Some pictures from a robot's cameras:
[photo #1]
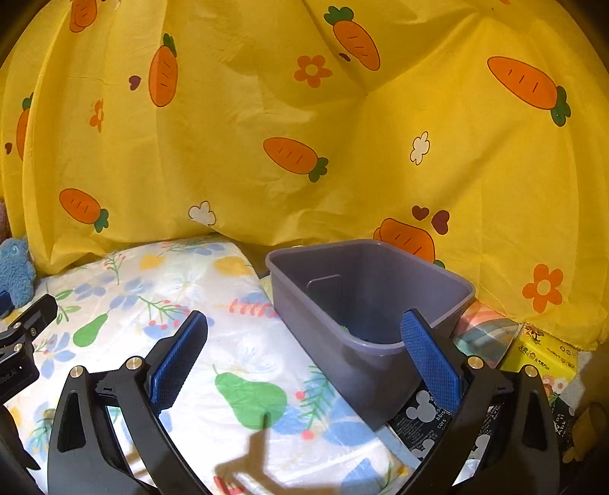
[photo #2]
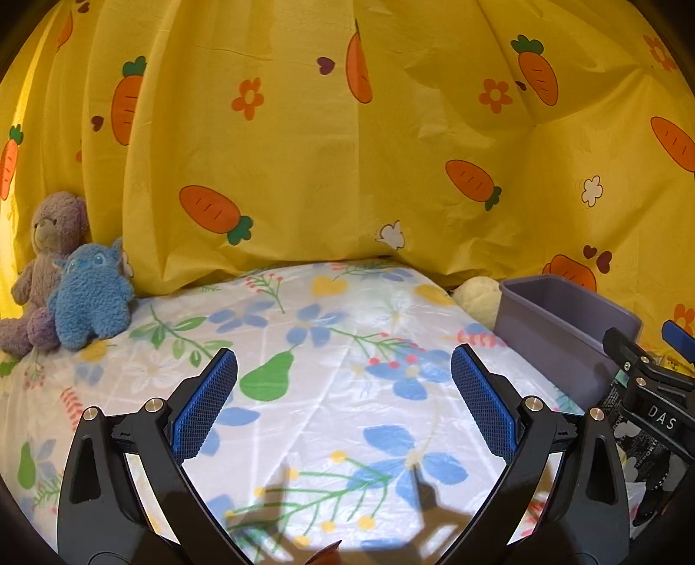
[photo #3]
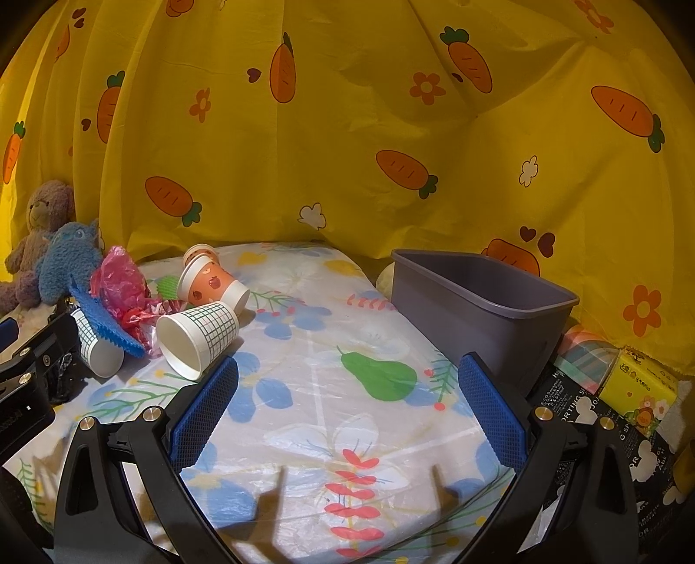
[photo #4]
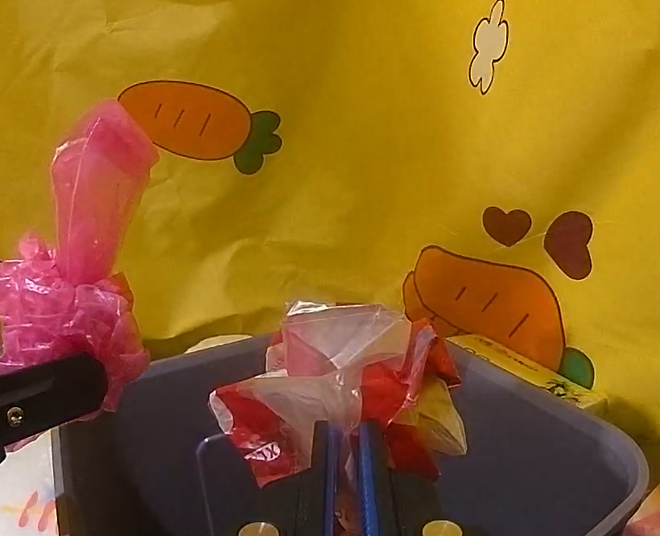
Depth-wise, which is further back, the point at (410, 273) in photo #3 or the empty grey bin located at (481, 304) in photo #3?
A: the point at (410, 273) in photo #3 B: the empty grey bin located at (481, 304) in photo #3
A
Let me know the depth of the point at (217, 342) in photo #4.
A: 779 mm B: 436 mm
B
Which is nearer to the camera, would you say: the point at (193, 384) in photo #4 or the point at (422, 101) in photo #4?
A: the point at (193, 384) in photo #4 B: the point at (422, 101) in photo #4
A
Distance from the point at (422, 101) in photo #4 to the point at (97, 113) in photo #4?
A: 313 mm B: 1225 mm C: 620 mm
A
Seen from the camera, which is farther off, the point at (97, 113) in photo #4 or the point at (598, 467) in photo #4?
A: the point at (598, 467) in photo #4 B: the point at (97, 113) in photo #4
A
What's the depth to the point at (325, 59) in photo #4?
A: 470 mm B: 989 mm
A
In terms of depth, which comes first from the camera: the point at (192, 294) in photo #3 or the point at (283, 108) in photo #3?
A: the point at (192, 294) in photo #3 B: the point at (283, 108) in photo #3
A
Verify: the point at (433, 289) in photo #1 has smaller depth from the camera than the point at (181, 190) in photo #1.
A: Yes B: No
A
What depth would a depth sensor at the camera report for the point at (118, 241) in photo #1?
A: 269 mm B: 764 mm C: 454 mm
C
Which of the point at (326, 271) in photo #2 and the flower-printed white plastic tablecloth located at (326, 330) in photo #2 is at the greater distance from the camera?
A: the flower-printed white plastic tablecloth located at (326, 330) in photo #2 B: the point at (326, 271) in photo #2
B
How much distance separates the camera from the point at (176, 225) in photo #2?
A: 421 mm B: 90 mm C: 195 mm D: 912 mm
A
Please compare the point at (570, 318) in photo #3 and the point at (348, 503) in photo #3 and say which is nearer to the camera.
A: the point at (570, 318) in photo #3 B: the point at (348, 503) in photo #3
B
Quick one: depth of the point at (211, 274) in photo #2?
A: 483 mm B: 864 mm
A
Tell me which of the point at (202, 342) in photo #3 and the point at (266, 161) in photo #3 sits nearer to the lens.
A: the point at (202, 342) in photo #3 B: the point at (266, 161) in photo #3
A
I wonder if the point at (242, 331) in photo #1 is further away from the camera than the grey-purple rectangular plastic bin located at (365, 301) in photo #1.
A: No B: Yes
A
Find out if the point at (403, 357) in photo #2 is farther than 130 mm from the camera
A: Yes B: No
A
